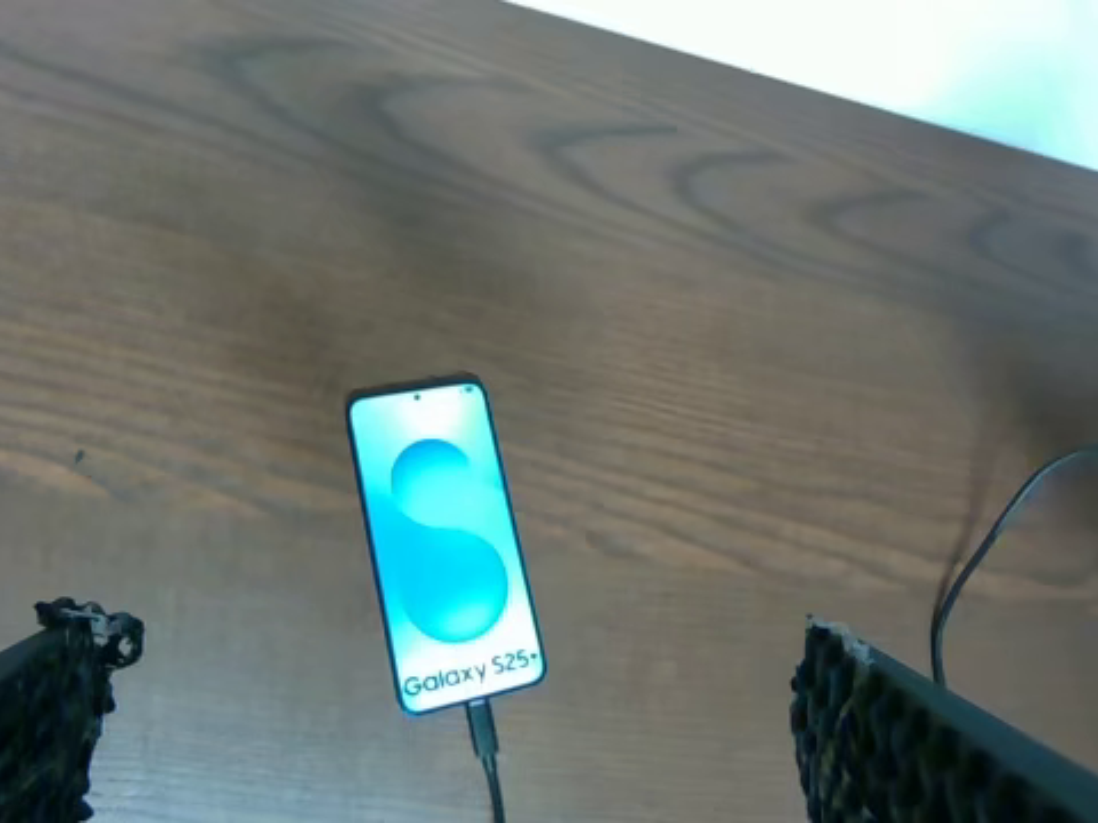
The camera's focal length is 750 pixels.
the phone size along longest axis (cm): 16.0
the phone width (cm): 7.6
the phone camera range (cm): 36.4
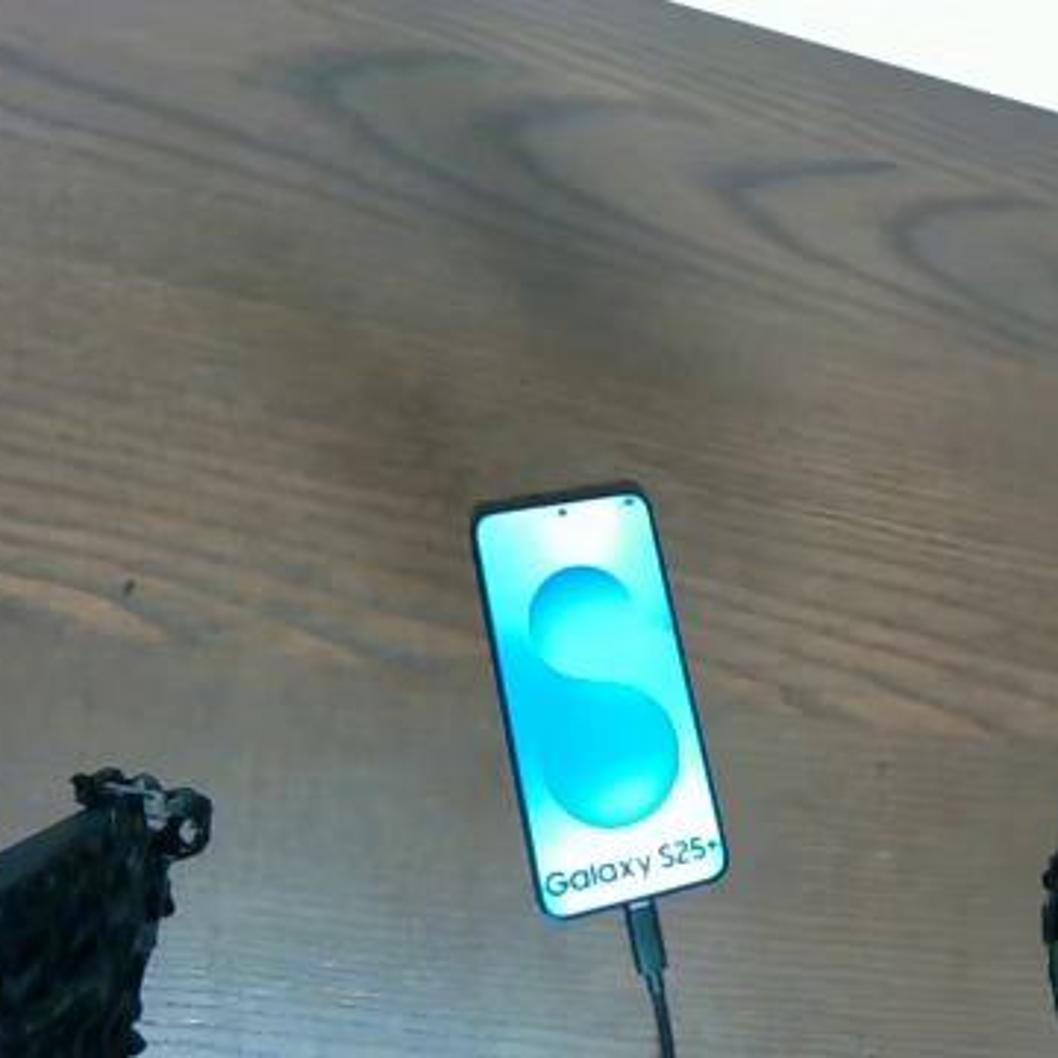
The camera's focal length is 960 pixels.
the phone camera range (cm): 36.7
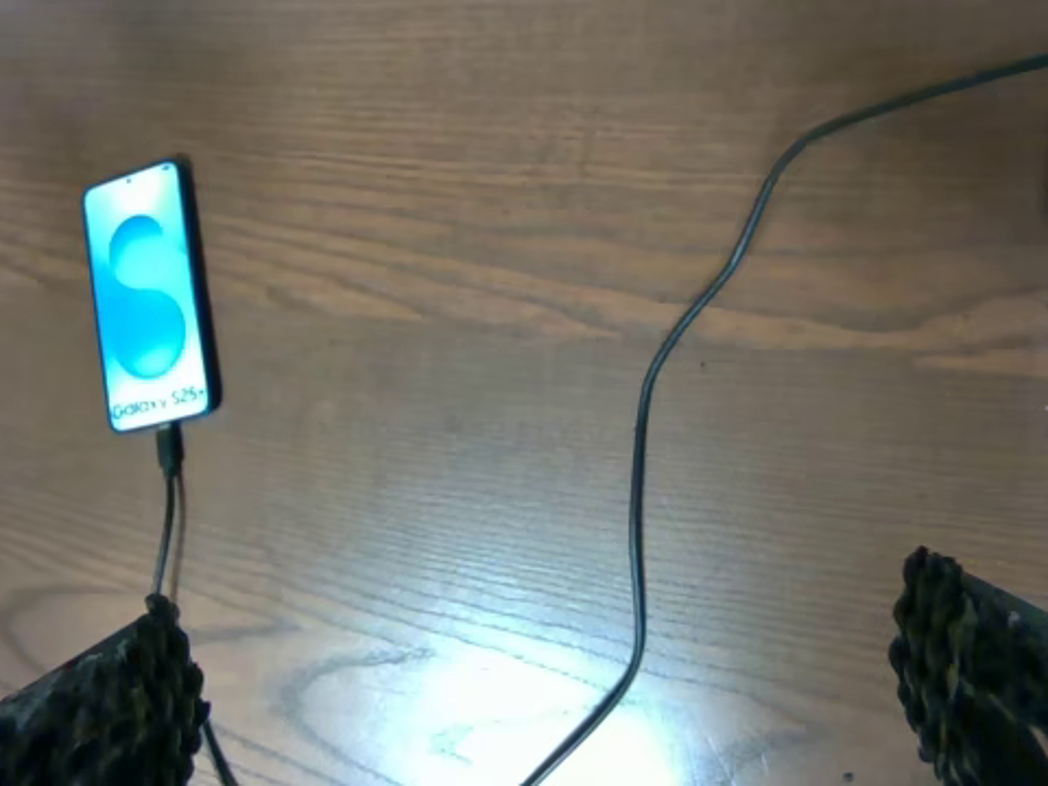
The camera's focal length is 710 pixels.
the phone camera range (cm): 42.4
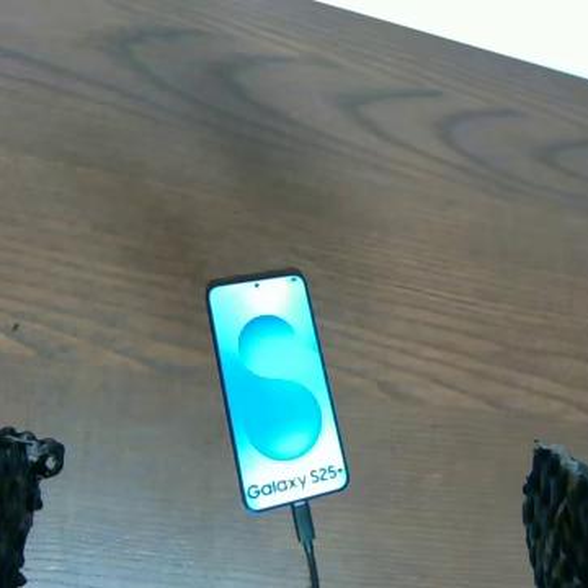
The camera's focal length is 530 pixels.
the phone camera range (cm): 36.4
